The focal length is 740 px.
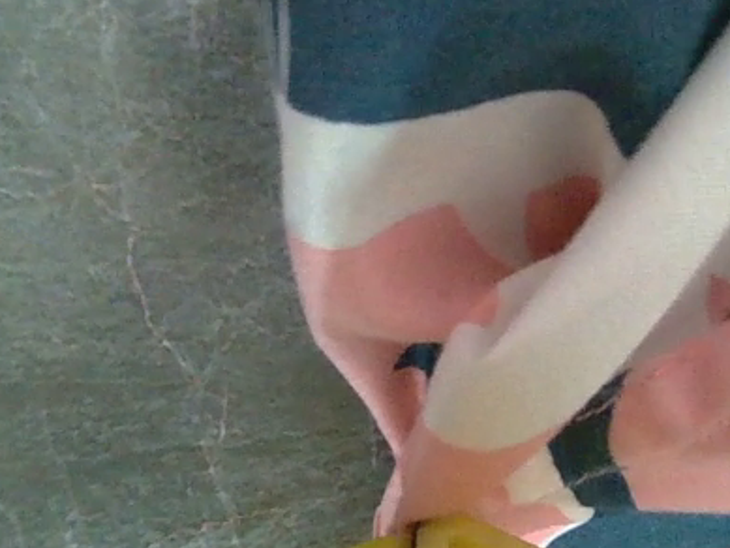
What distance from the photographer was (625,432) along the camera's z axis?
9.0 centimetres

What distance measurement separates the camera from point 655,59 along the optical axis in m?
0.081

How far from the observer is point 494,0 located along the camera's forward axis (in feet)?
0.259

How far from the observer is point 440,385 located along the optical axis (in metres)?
0.079

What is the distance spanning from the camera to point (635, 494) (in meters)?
0.091

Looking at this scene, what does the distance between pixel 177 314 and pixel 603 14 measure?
0.198 ft

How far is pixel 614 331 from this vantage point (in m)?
0.078

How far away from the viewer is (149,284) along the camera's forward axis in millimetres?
90

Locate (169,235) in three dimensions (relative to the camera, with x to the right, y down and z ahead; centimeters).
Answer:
(-2.3, -0.5, 8.9)

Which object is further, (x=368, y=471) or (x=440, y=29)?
(x=368, y=471)

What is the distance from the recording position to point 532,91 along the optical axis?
82 millimetres

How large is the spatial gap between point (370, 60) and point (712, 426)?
2.37 inches

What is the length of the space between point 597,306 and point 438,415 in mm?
21

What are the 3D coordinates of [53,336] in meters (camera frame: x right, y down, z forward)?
(-0.037, 0.008, 0.090)

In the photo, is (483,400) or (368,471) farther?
(368,471)

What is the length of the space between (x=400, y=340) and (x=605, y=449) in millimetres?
29

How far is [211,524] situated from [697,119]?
0.254ft

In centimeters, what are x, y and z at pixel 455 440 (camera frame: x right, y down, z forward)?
(1.0, 1.8, 7.9)

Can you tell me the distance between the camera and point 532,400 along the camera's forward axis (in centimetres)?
7.9

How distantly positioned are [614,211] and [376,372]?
3.2 cm
